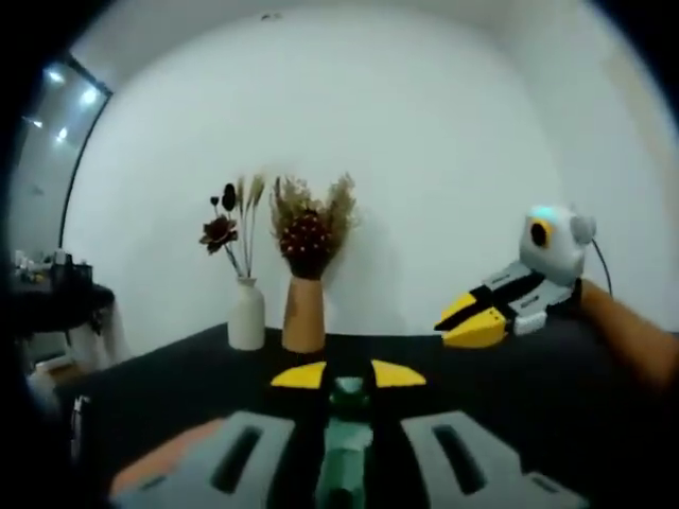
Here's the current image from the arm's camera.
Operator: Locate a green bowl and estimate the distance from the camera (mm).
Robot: green bowl not found
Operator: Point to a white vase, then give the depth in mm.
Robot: (246,318), 361 mm
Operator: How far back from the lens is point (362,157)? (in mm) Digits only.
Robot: 551
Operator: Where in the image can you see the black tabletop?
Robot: (509,392)
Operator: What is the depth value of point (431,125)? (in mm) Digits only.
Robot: 556
